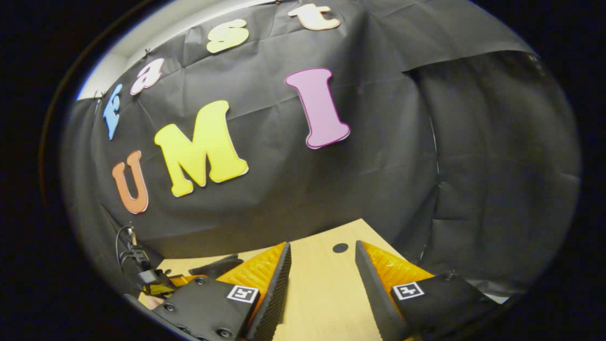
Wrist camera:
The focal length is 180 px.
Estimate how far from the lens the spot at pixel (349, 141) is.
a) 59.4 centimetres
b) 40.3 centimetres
a)
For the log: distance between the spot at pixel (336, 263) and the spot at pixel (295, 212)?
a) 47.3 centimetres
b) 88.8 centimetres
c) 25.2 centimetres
c)
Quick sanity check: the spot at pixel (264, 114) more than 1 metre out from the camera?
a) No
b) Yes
a)
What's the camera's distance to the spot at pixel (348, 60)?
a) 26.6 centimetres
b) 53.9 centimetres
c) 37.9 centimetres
b)
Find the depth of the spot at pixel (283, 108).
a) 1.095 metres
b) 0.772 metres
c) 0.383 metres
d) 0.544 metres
d)
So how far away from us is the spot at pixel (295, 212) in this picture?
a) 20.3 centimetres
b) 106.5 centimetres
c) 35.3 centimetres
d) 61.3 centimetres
d)
